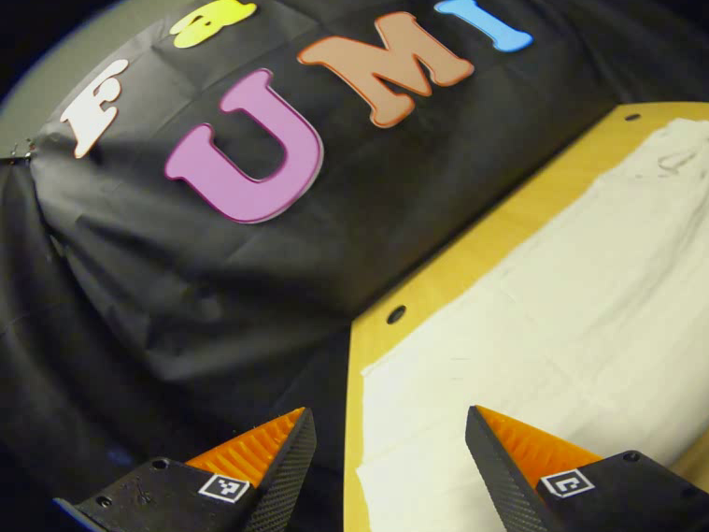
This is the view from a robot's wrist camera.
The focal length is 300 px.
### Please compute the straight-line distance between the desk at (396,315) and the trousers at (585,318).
~39.9 cm

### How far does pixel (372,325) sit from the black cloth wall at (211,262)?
~38.5 cm

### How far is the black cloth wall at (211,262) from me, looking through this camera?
~59.2 cm

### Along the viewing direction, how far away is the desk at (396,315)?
~59.8 cm

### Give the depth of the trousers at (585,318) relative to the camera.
~23.0 cm

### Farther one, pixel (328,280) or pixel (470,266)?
Pixel (328,280)

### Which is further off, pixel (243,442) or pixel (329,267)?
Pixel (329,267)

